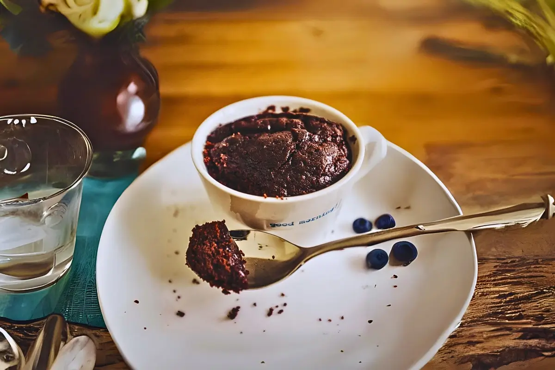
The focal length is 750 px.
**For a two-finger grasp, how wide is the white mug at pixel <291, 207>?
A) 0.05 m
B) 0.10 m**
B)

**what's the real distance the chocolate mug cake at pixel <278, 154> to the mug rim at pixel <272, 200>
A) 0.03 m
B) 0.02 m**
A)

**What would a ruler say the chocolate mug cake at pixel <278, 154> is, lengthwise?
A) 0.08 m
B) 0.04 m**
A)

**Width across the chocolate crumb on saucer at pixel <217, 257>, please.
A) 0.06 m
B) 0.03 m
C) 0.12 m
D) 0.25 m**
B)

